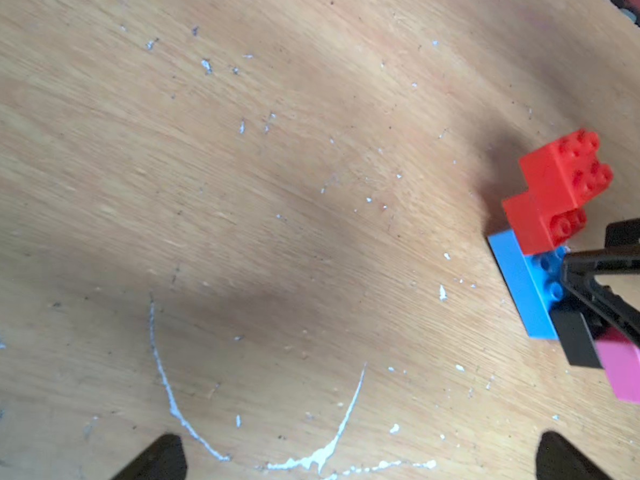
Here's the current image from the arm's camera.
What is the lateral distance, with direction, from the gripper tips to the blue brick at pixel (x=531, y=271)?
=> Right 10.3 centimetres
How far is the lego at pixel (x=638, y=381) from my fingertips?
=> 16.9 centimetres
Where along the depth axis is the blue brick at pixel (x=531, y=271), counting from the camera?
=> 20.6 centimetres
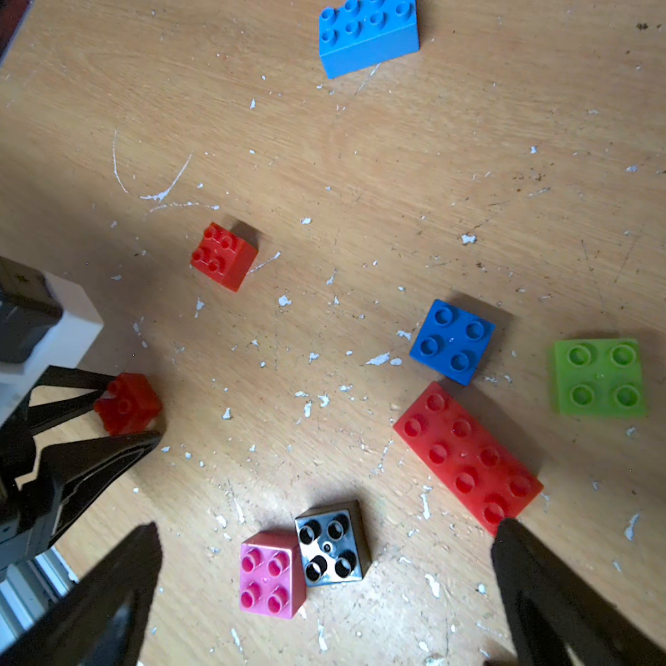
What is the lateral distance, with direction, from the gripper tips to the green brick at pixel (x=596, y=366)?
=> Right 12.3 centimetres
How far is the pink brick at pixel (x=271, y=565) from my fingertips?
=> 12.3 centimetres
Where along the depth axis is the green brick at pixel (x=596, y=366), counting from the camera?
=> 16.5 centimetres
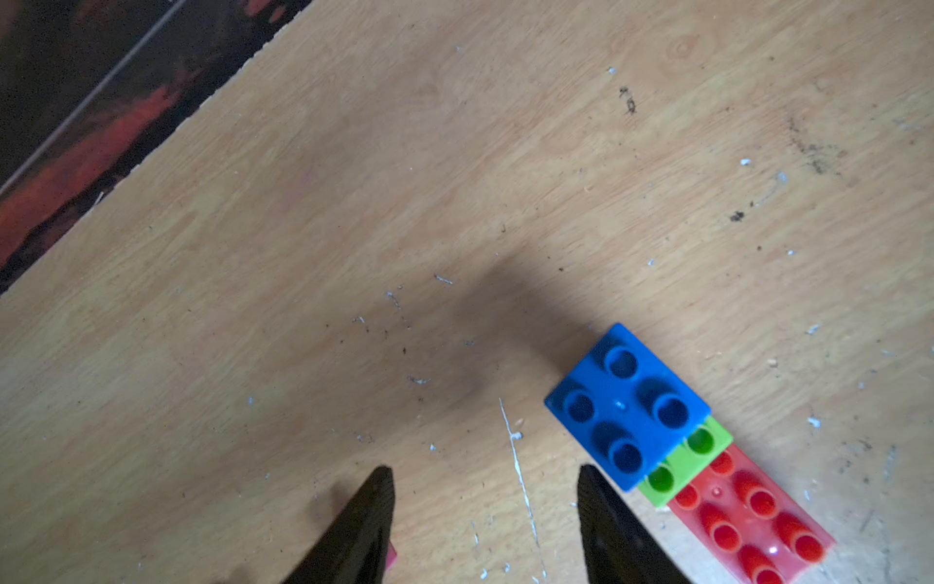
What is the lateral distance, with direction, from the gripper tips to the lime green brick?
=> Right 6.6 centimetres
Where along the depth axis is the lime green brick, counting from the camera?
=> 10.0 centimetres
